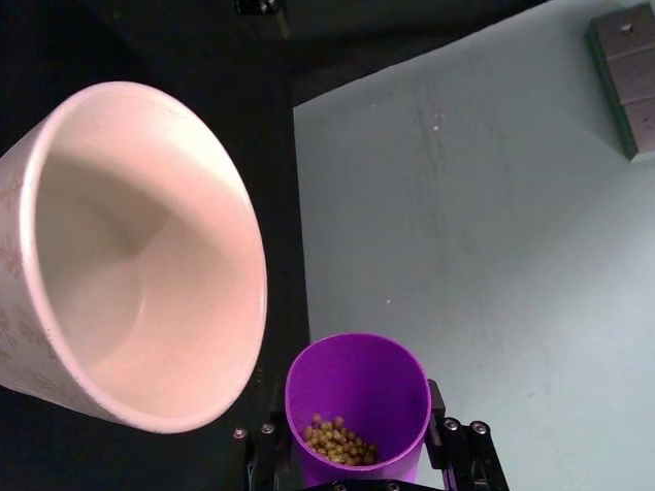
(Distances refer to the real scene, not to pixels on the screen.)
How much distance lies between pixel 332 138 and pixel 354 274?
0.977 ft

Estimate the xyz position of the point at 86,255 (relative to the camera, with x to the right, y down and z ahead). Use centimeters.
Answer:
(-11.5, 0.5, 19.3)

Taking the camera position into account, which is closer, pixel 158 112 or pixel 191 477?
pixel 158 112

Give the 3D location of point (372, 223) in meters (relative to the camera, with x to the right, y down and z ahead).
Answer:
(0.087, -0.043, 0.783)

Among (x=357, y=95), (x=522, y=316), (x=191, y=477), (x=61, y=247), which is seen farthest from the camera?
(x=357, y=95)

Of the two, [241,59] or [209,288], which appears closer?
[209,288]

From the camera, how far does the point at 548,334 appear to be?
641 millimetres

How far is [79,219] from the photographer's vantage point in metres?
0.19

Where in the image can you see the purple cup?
[359, 375]

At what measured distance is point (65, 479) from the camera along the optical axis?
175 mm

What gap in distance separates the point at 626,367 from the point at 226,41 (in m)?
0.69

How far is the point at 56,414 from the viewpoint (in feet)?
0.58

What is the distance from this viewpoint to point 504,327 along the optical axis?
2.177 feet

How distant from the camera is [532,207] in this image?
694mm

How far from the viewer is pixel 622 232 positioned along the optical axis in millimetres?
642

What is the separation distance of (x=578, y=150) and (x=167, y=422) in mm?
774

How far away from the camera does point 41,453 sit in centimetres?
16.7

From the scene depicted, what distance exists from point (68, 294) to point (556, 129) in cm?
77.9
